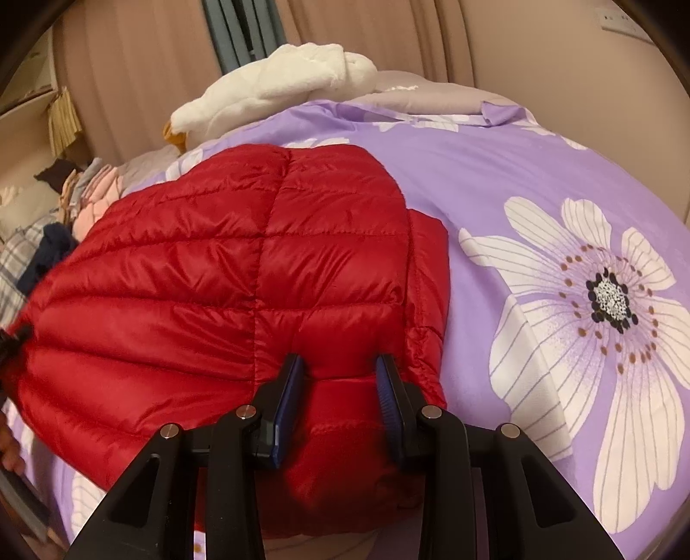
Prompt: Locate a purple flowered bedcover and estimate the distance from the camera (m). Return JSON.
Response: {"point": [518, 164], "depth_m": 0.221}

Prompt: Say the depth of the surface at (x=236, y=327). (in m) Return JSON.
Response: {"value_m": 0.112}

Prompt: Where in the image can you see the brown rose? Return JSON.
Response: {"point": null}

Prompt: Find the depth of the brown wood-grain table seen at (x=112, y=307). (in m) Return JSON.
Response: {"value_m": null}

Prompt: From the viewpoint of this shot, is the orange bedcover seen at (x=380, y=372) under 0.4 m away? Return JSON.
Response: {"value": null}

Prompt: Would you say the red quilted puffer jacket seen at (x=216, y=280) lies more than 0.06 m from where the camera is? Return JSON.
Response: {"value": true}

